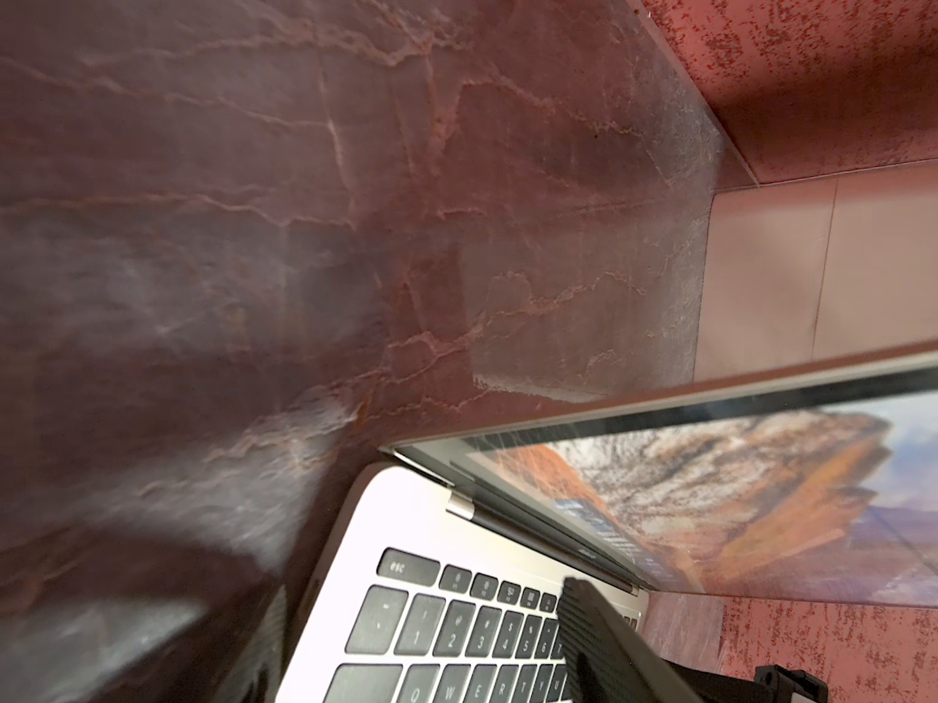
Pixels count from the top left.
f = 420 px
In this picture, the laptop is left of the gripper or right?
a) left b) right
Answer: b
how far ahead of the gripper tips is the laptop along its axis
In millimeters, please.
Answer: 18 mm
